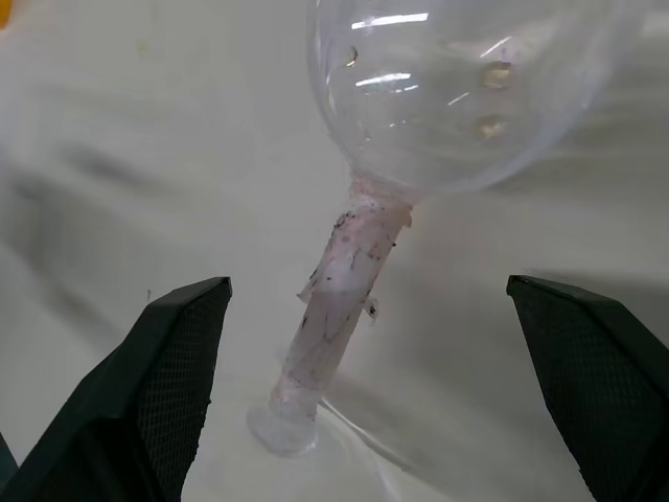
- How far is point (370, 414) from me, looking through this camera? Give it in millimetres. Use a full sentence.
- Point (370, 414) has a depth from the camera of 132 millimetres.
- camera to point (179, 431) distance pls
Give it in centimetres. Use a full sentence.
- The distance from the camera to point (179, 431) is 7.0 centimetres.
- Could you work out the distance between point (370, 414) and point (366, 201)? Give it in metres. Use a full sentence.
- As the crow flies, point (370, 414) to point (366, 201) is 0.071 metres.
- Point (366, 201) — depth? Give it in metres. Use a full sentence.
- Point (366, 201) lies at roughly 0.103 metres from the camera.
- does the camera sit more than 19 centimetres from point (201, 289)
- no
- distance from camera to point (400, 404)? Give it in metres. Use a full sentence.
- The depth of point (400, 404) is 0.127 metres.
